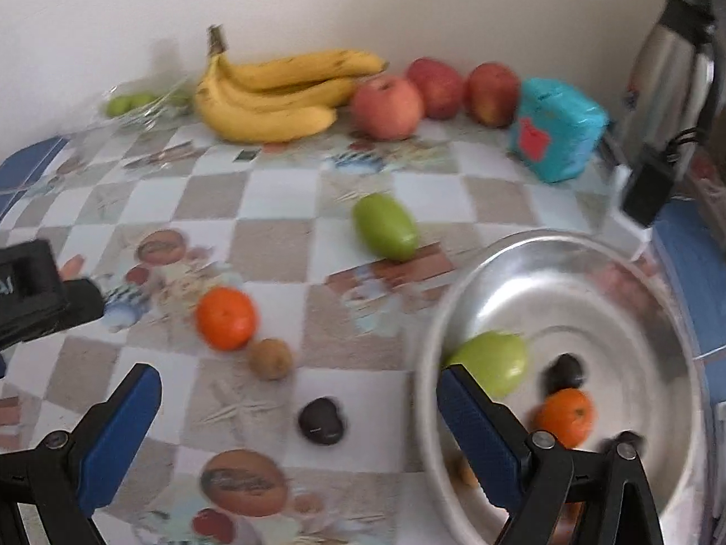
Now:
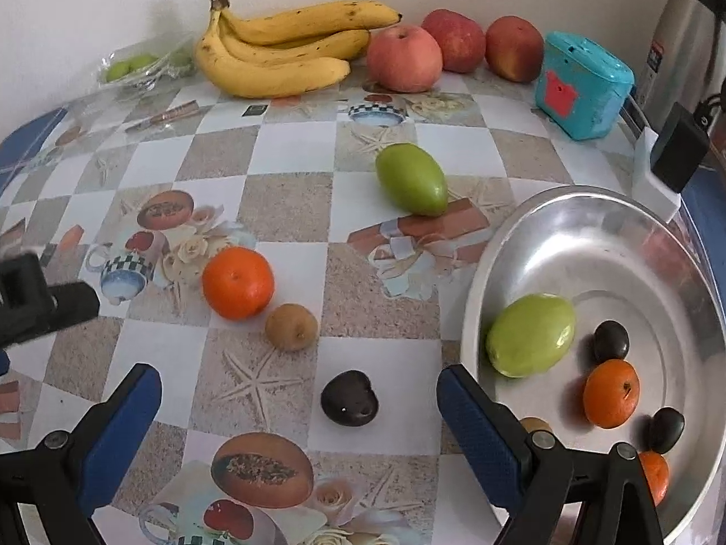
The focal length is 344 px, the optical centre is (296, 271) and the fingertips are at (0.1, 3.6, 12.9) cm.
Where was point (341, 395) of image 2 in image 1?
[315, 418]
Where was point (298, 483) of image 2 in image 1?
[276, 494]
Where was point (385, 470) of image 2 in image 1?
[353, 485]
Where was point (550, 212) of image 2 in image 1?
[514, 254]
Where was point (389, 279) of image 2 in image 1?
[360, 318]
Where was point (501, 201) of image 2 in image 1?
[468, 246]
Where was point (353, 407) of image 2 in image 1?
[325, 429]
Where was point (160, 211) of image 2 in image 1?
[157, 248]
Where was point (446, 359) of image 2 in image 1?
[409, 389]
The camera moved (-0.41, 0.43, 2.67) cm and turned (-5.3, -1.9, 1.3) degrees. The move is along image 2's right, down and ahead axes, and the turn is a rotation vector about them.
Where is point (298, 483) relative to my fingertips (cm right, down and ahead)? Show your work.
Match in image 1: (276, 494)
Lens distortion: too large to triangulate
Estimated depth ≈ 14.8 cm
Right of the camera ≈ 0.1 cm
Down from the camera ≈ 10.5 cm
Offset = (right, down, depth) - fingertips = (0.1, 10.5, 14.8) - (0.1, 3.6, 12.9) = (0.0, 6.9, 1.9) cm
Would the fingertips close on that exact spot? no
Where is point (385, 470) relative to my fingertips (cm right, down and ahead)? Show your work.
Match in image 1: (353, 485)
Lens distortion: too large to triangulate
Estimated depth ≈ 14.4 cm
Right of the camera ≈ 4.4 cm
Down from the camera ≈ 9.7 cm
Offset = (right, down, depth) - fingertips = (4.4, 9.7, 14.4) - (0.1, 3.6, 12.9) = (4.3, 6.1, 1.5) cm
Would the fingertips close on that exact spot? no
